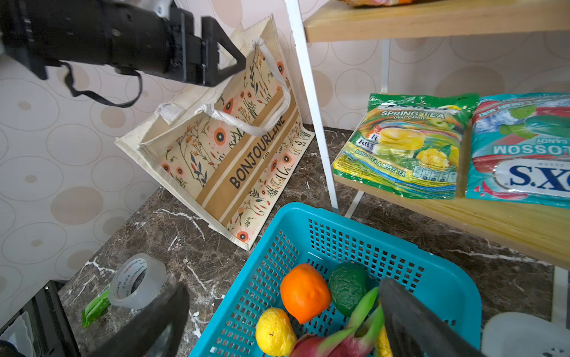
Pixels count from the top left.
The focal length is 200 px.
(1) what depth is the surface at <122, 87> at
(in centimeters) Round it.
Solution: approximately 58cm
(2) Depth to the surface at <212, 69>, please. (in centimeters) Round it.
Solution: approximately 23cm
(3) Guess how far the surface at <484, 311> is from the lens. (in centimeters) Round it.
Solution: approximately 27cm
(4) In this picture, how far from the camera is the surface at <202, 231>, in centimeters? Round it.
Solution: approximately 50cm
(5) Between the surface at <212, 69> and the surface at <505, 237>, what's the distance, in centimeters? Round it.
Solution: approximately 34cm
